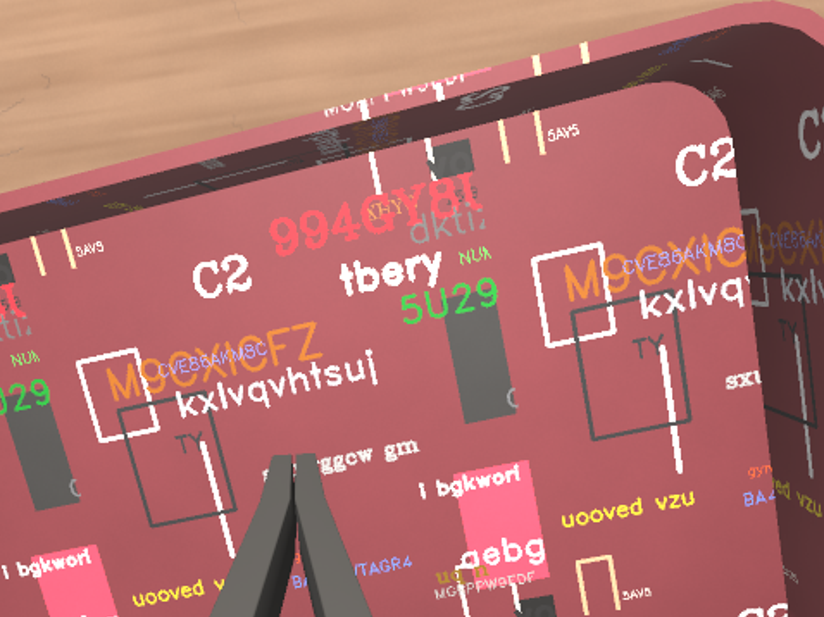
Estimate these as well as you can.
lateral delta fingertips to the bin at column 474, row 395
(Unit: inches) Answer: 2.1in to the right, more or less.
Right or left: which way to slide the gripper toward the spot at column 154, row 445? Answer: Going by the photo, left.
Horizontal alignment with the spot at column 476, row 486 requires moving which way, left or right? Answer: Right, no doubt.
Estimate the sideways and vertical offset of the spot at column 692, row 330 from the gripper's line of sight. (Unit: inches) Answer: About 4.4in to the right and 0.9in up.
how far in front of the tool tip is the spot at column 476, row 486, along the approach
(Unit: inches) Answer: 1.1in more.
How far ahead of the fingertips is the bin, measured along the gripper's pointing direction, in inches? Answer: 1.5in from the fingertips.
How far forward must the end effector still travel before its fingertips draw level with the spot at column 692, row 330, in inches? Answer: 1.5in or so.
